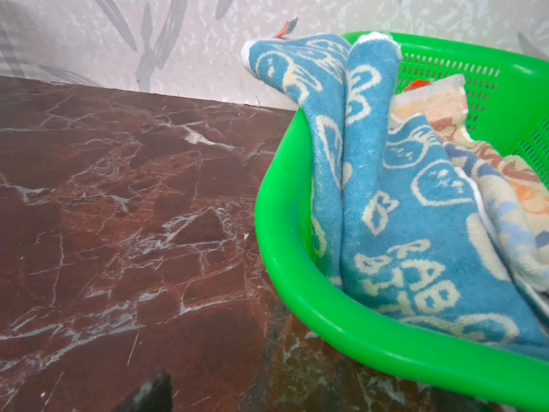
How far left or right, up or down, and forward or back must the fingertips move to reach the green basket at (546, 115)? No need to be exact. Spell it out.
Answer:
twenty-eight centimetres right / seven centimetres up / twenty-five centimetres forward
